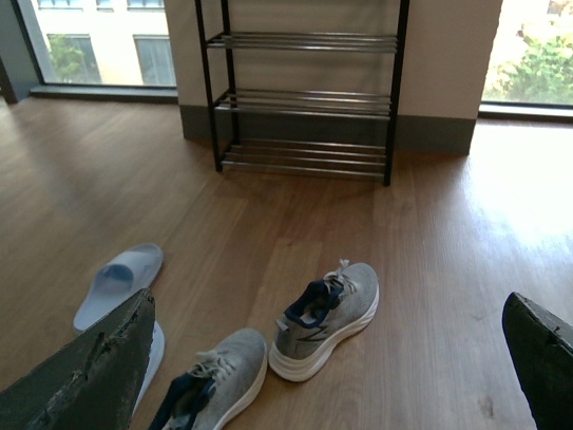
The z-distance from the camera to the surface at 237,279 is 86 cm.
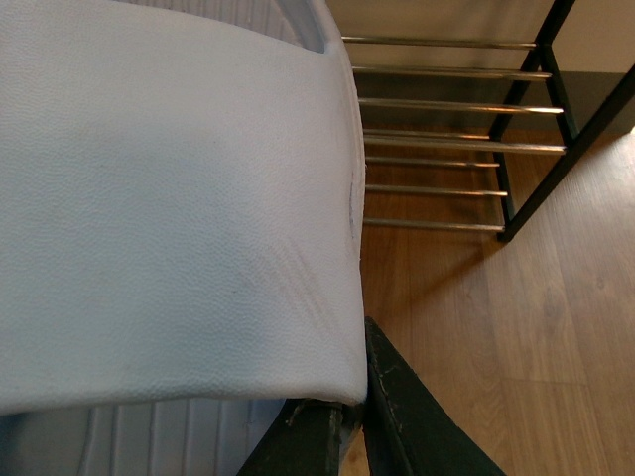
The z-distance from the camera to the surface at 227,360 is 6 cm.
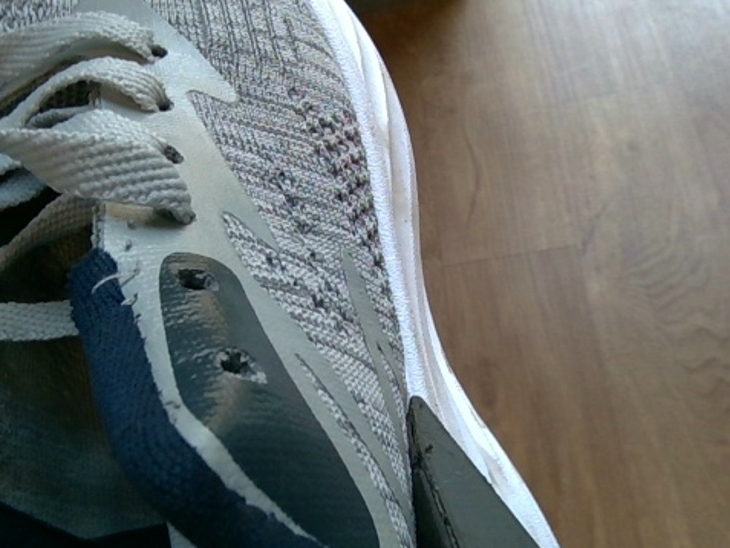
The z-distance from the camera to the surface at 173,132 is 8 cm.
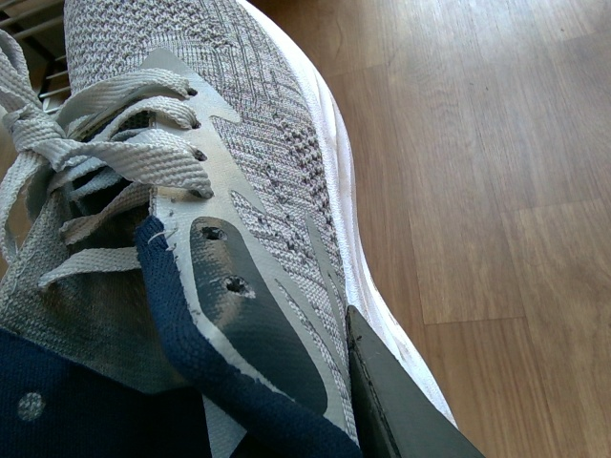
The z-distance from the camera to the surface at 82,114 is 10 cm.
